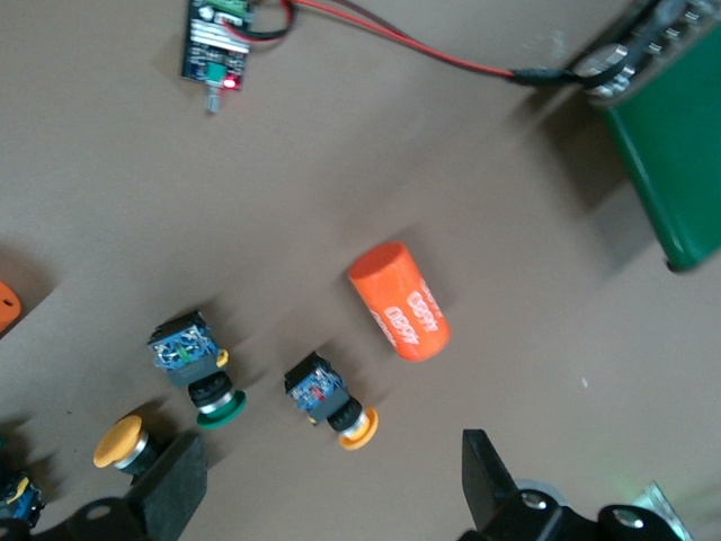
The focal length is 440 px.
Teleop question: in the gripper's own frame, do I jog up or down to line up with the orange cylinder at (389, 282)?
Up.
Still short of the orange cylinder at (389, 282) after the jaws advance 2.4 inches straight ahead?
Yep.
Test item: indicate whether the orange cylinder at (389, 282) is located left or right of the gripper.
Right.
